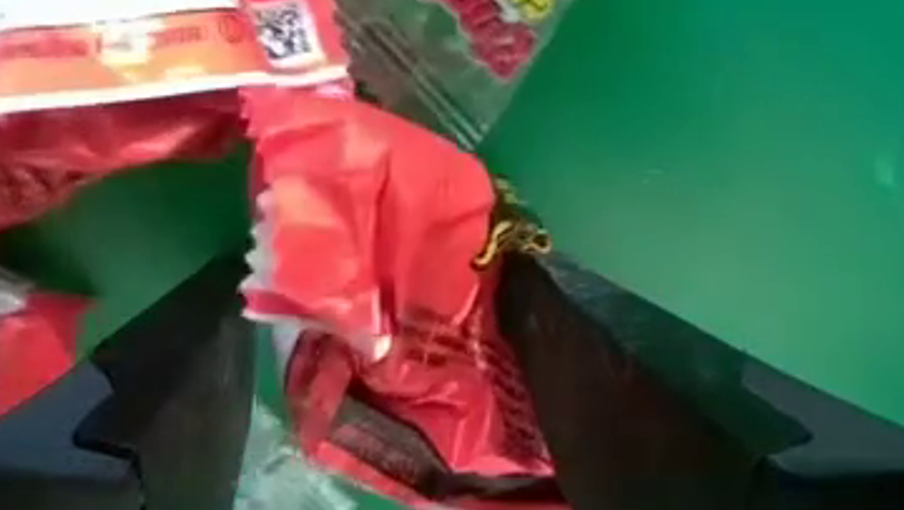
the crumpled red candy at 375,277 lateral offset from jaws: 0.6 centimetres to the left
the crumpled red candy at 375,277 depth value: 8.7 centimetres
